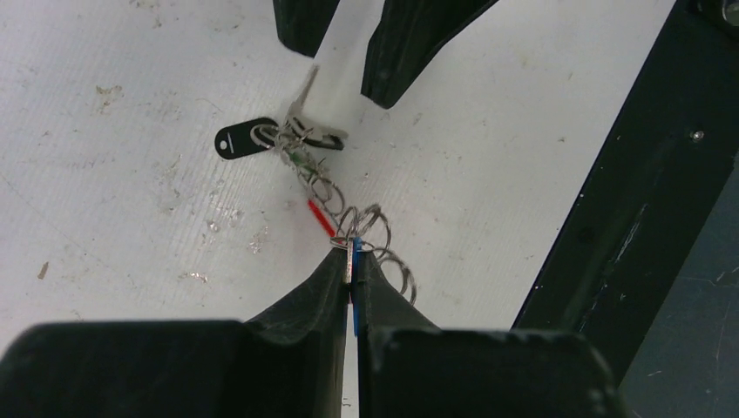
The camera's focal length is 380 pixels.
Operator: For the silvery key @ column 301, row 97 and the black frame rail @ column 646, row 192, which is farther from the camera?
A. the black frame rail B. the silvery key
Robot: A
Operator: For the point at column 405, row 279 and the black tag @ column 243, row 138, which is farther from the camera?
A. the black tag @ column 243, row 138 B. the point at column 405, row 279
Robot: B
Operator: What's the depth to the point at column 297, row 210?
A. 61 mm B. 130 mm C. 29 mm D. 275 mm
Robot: D
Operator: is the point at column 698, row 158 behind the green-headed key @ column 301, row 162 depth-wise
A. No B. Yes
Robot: B
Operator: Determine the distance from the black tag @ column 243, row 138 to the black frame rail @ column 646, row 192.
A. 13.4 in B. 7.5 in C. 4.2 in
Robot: A
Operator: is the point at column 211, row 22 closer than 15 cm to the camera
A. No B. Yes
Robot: A
